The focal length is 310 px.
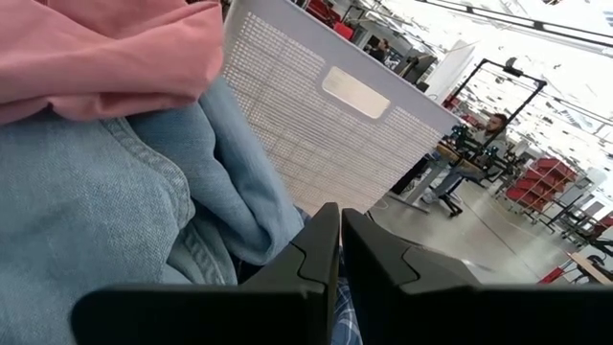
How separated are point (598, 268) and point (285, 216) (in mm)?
3092

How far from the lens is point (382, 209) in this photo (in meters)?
3.003

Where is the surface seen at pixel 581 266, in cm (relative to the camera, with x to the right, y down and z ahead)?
(197.6, 66.9, 219.8)

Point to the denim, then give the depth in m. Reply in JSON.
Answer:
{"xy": [86, 211], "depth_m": 0.120}

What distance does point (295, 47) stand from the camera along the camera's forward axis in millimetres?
287

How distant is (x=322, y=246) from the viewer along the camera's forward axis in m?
0.075

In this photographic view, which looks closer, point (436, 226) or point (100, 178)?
point (100, 178)

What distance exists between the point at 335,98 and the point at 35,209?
26.3 centimetres

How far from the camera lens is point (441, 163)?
342.8 cm

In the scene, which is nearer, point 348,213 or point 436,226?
point 348,213

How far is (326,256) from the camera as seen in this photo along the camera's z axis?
0.070m

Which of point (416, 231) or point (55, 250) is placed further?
point (416, 231)

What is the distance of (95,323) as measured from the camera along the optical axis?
0.117ft

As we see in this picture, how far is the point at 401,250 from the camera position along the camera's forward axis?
7.2 cm

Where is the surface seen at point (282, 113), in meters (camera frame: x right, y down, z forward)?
(-0.023, -0.062, 0.325)

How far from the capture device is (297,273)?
0.062m

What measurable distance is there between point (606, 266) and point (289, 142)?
3255mm
